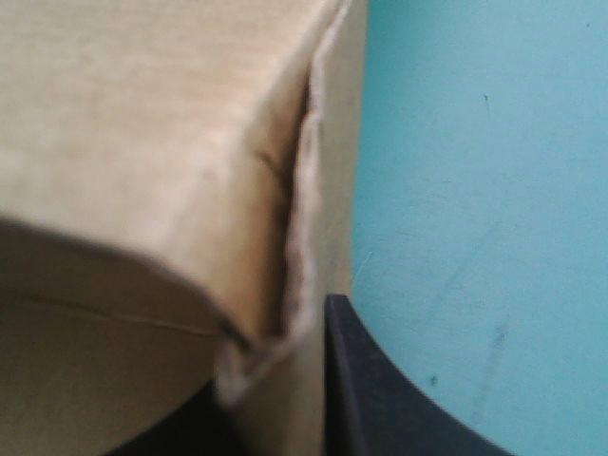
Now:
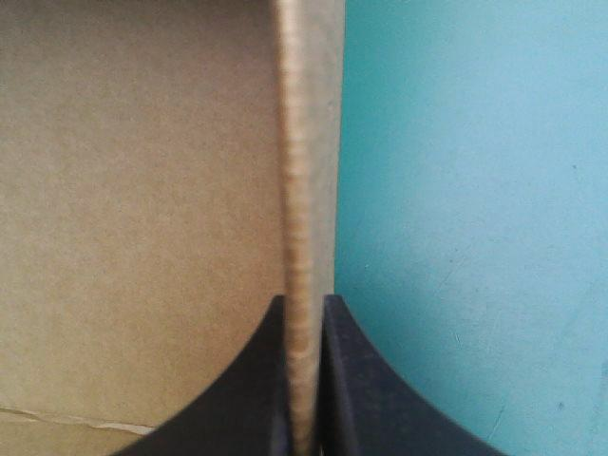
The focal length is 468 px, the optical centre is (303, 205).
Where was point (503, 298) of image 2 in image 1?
[379, 235]
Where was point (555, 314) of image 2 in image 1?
[441, 259]
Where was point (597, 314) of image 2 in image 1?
[495, 263]
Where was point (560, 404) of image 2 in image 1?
[434, 378]
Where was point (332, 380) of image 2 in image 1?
on the gripper
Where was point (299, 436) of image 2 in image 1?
moved
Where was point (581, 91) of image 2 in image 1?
out of view
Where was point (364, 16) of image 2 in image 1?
out of view
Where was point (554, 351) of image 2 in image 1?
[433, 307]
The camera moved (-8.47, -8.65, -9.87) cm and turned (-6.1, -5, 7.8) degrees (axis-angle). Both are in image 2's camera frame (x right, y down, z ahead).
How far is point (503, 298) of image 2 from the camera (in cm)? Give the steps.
Match in image 1: (379, 235)
Lens distortion: small
Corrected for the turn = (379, 235) rotated by (6.1, 5, -7.8) degrees = (422, 172)
Shift in y = 172 - 298 = -126 px
Pixels from centre = 172 - 205 = -33 px
Depth = (focal length * move down - pixels from centre * move ahead) / shift = (468 * (-8.65) - (-33) * (-9.87)) / (-126) = (-4048.2 - 325.71) / (-126) = -4373.91 / (-126) = 34.7 cm
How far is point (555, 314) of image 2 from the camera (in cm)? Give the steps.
Match in image 1: (441, 259)
Lens distortion: small
Corrected for the turn = (441, 259) rotated by (6.1, 5, -7.8) degrees = (489, 187)
Shift in y = 187 - 314 = -127 px
Pixels from centre = 187 - 205 = -18 px
Depth = (focal length * move down - pixels from centre * move ahead) / shift = (468 * (-8.65) - (-18) * (-9.87)) / (-127) = (-4048.2 - 177.66) / (-127) = -4225.86 / (-127) = 33.3 cm
